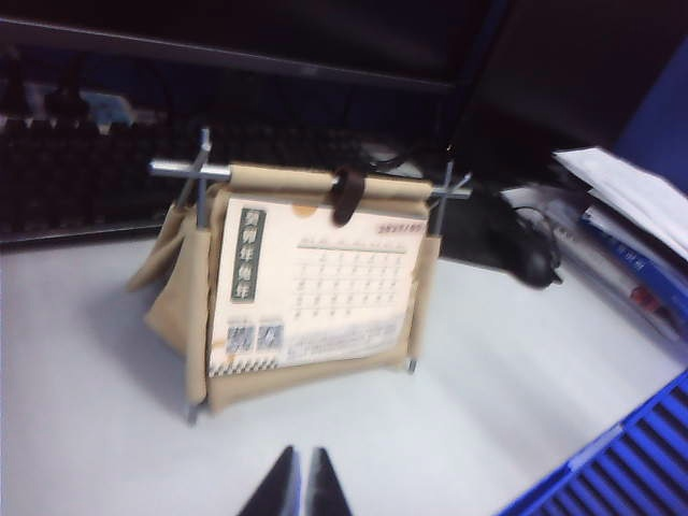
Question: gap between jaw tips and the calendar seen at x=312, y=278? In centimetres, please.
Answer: 24 cm

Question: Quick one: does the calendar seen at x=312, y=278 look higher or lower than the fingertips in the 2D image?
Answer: higher

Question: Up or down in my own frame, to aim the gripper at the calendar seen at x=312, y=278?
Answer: down

